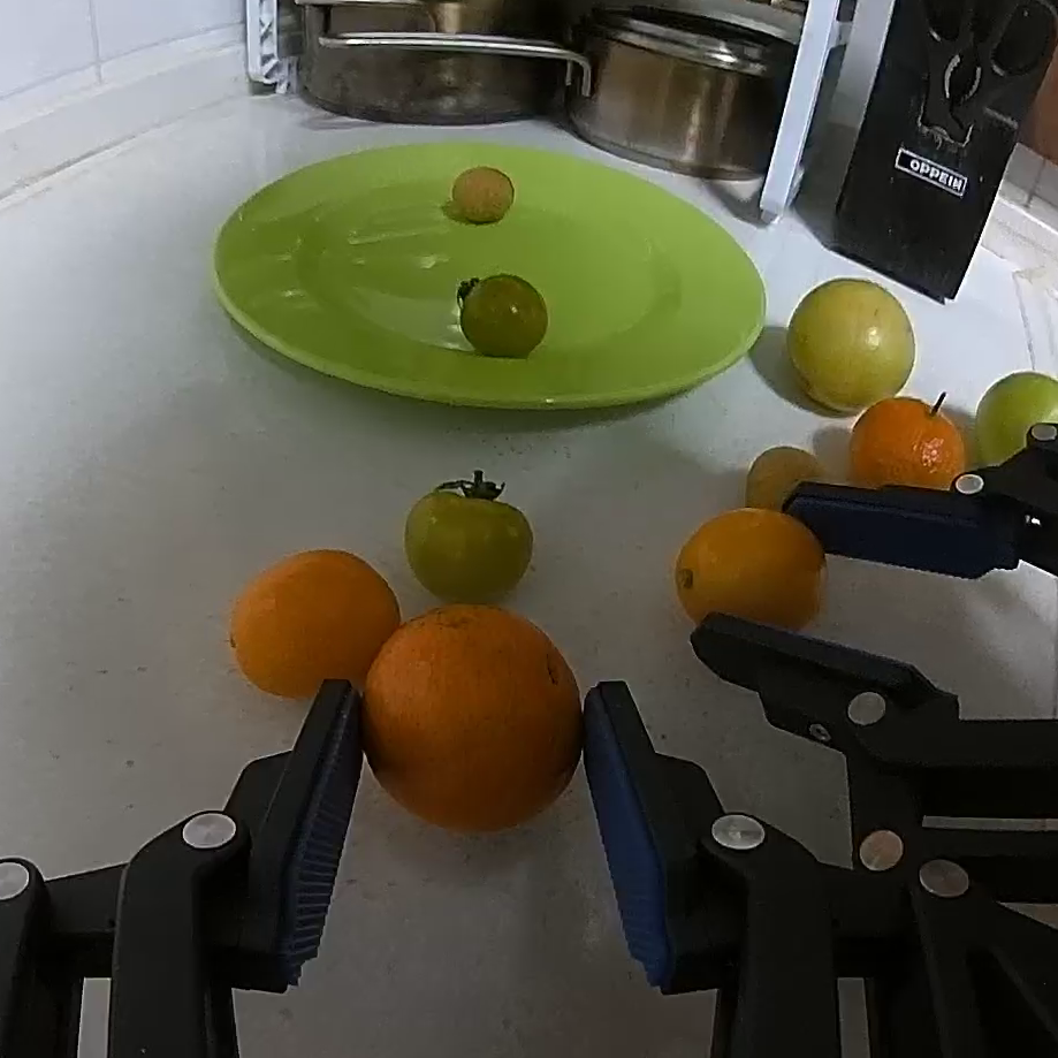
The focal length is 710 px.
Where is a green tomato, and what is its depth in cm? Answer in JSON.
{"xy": [464, 540], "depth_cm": 15.8}
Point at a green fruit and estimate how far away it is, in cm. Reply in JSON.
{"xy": [847, 332], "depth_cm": 21.3}
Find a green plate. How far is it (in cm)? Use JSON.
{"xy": [342, 265], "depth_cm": 26.9}
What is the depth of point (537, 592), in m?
0.177
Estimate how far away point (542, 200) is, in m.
0.324
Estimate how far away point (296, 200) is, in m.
0.289
